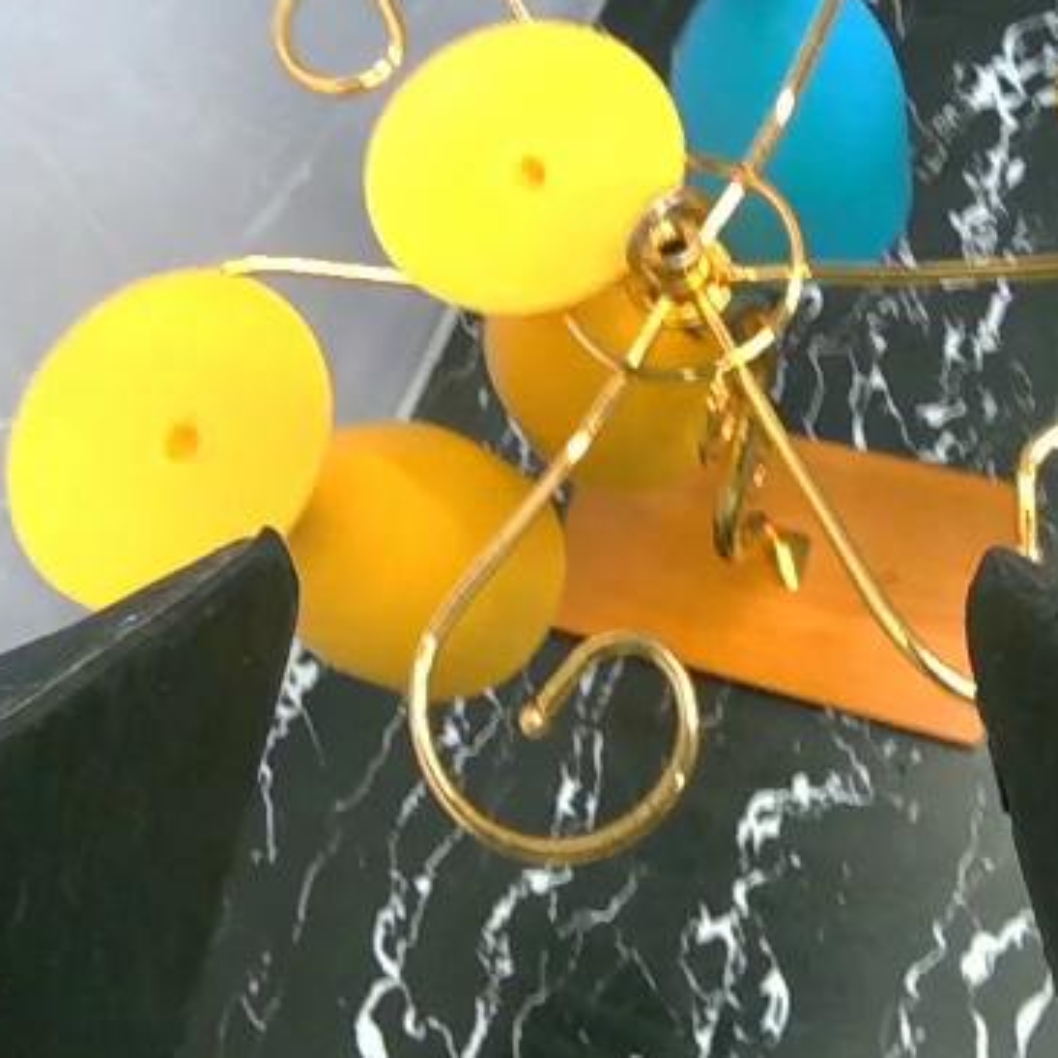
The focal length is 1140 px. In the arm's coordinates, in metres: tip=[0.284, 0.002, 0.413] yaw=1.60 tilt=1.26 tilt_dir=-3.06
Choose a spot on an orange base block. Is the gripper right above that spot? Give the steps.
Orange base block: at (650, 575)
Going straight down, the gripper lands at: (793, 796)
Offset right in the image ≈ -0.061 m
Offset up in the image ≈ 0.101 m
Image right, in the arm's axes = (cos(yaw), sin(yaw)) = (cos(1.60), sin(1.60)) = (-0.029, 1.000)
Image up, in the arm's axes = (-sin(yaw), cos(yaw)) = (-1.000, -0.029)
Move = offset right × image right + offset up × image up = -0.061 × (-0.029, 1.000) + 0.101 × (-1.000, -0.029) = (-0.099, -0.064) m
New position = tip + move = (0.284, 0.002) + (-0.099, -0.064) = (0.185, -0.062) m
Distance to move = √((-0.099)² + (-0.064)²) = 0.118 m
Lined up (within 0.02 m)? 0.118 ≥ 0.02, so no
